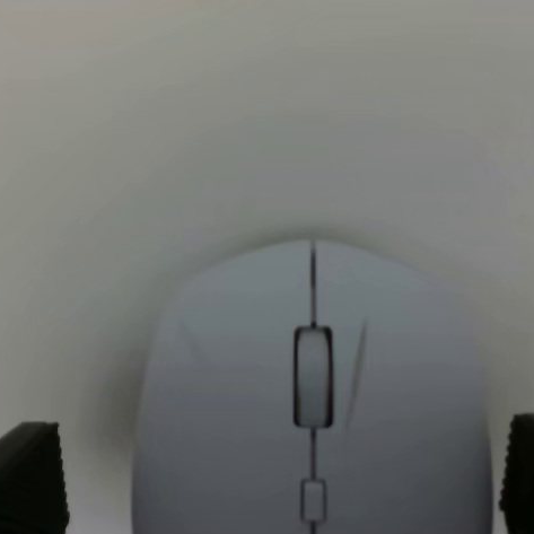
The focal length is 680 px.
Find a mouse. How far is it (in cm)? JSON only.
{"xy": [313, 406], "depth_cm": 11.6}
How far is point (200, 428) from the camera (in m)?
0.11
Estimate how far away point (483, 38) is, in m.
0.13
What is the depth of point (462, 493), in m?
0.11
